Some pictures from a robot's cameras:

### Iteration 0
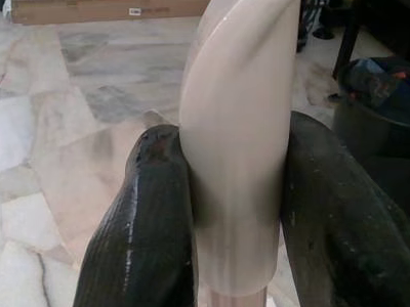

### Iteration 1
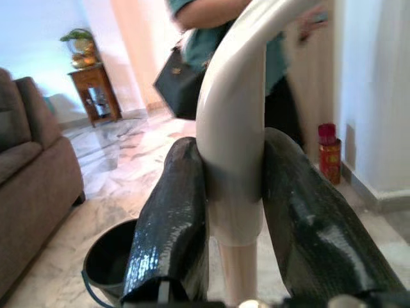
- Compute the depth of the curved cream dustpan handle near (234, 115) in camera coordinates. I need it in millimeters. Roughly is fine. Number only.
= 71
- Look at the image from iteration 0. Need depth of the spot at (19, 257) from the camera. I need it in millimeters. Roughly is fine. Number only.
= 871
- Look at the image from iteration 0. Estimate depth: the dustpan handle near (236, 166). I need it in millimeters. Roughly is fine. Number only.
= 76
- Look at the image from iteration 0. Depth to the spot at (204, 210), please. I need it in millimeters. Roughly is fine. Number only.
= 85
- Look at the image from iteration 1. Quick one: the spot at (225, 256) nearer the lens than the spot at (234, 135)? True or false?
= false
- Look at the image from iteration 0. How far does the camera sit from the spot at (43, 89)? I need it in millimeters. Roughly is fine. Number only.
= 1345
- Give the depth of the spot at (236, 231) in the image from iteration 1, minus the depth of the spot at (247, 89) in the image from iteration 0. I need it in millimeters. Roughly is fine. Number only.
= 30
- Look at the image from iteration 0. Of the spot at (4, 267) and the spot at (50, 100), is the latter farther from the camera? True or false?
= true
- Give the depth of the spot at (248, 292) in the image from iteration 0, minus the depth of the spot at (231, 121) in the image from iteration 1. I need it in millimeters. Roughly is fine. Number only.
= 38
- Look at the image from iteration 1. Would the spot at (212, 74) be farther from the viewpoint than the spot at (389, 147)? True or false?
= false
